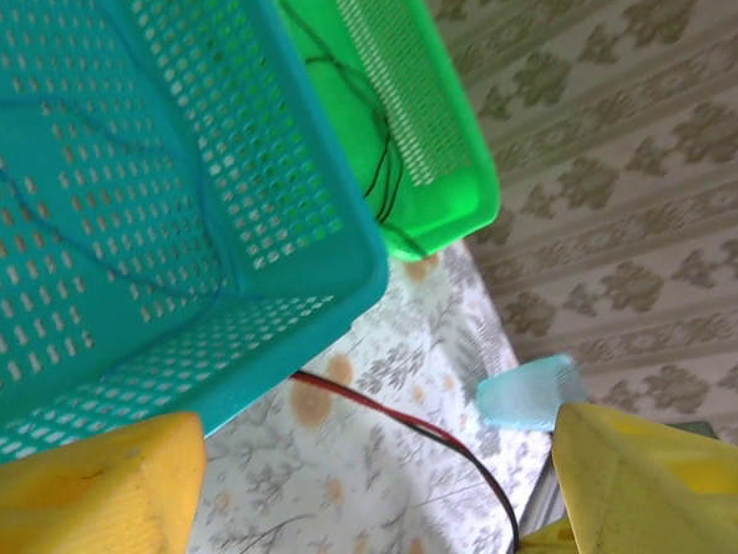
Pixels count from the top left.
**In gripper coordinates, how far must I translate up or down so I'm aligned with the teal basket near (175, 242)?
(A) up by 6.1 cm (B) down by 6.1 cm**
(B) down by 6.1 cm

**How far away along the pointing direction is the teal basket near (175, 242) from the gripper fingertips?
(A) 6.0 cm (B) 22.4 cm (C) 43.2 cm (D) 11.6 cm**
(B) 22.4 cm

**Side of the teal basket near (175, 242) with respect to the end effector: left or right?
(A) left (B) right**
(A) left

